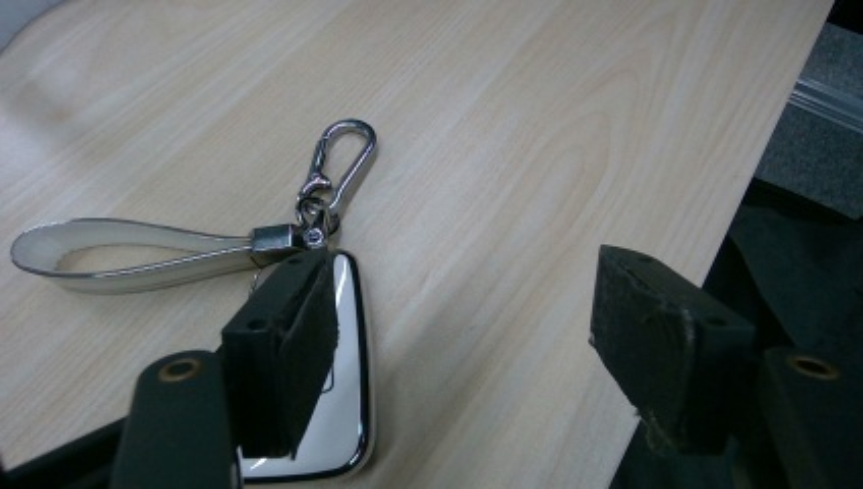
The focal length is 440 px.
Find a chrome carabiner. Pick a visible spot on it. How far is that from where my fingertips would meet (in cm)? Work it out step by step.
Where the fingertips would meet: at (469, 274), depth ~ 11.4 cm
Chrome carabiner: at (312, 202), depth ~ 15.8 cm
Forward = object depth - fingertip depth = 15.8 - 11.4 = 4.4 cm
Right of the fingertips ~ -5.2 cm
Down from the fingertips ~ -2.2 cm
Straight-line distance = sqrt(forward**2 + right**2 + down**2) = sqrt(4.4**2 + (-5.2)**2 + (-2.2)**2) = 7.2 cm
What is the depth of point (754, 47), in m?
0.205
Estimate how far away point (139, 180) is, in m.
0.168
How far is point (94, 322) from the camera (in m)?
0.145
